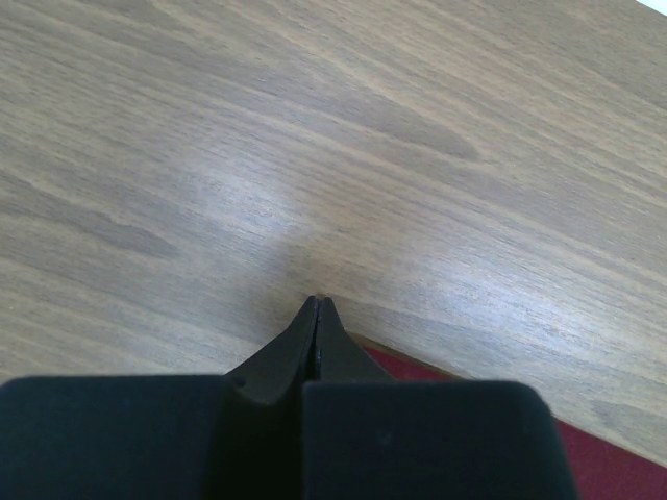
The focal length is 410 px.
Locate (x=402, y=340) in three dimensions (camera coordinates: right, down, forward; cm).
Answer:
(2.5, 3.2, 15.6)

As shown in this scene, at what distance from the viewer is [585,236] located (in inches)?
6.00

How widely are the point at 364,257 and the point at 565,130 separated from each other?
0.285ft

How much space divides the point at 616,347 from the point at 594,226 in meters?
0.049

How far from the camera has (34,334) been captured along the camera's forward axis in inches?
5.99

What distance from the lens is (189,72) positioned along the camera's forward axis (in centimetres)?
14.2

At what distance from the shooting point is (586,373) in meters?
0.159

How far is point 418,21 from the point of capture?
0.142 metres

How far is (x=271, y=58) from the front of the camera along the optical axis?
0.466ft

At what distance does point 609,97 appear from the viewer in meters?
0.146

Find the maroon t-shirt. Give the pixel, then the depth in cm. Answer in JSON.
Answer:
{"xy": [594, 463], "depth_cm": 16.6}

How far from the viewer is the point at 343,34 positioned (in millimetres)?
142

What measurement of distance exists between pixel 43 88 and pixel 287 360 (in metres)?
0.134

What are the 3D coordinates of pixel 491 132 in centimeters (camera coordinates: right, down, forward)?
(5.6, -4.4, 14.7)

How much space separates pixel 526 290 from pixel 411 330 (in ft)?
0.153
